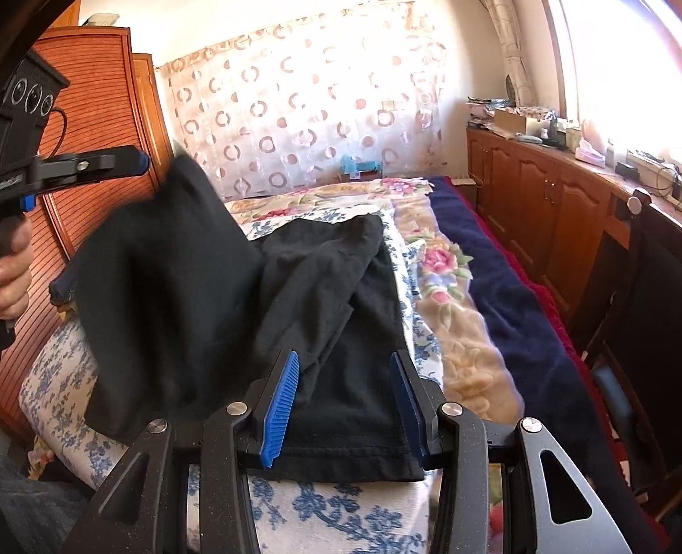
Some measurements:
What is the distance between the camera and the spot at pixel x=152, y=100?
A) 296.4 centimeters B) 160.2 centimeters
B)
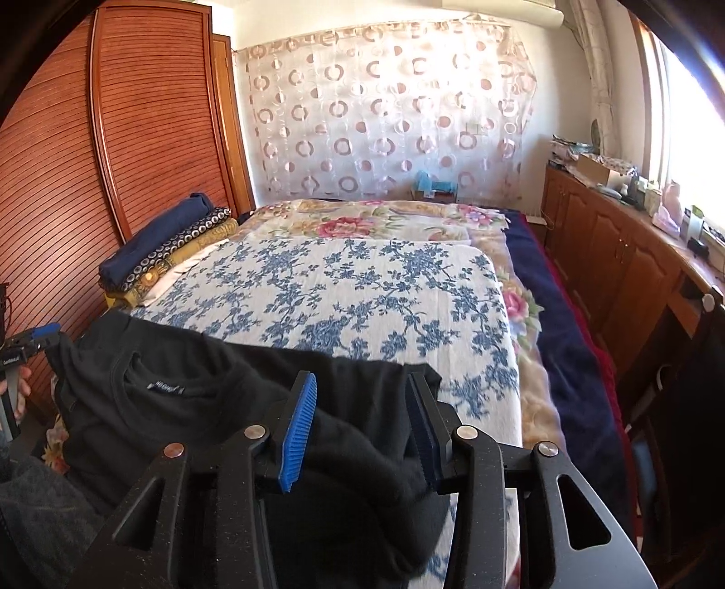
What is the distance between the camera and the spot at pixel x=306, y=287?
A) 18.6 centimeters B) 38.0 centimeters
B)
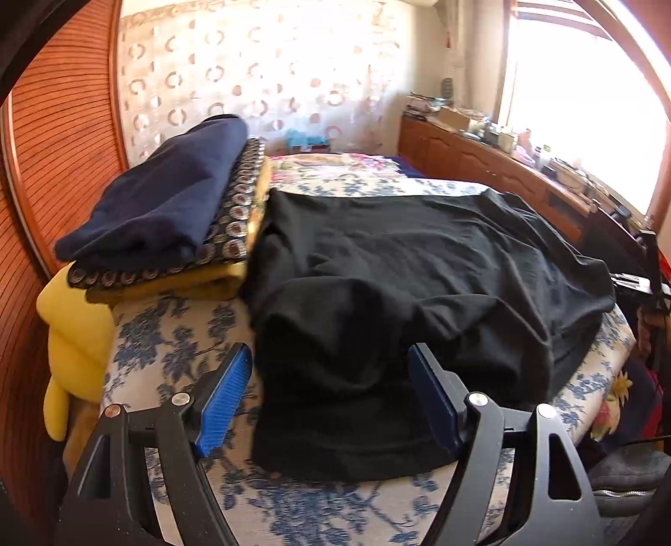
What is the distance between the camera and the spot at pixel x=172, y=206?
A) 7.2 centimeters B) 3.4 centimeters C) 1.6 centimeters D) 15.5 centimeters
D)
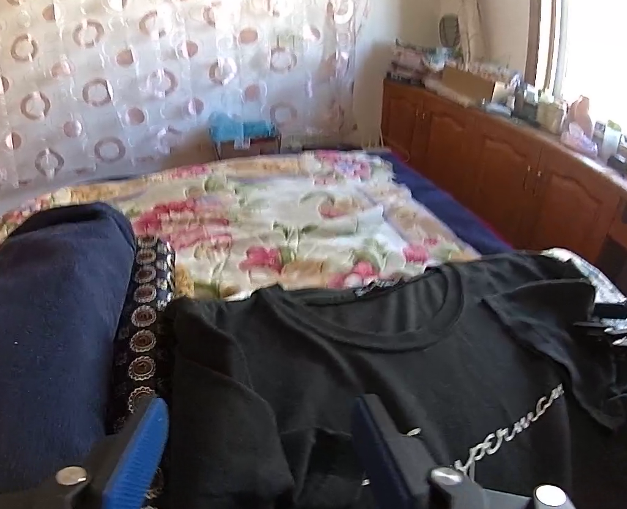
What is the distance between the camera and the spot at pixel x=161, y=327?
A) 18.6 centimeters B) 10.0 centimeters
A)
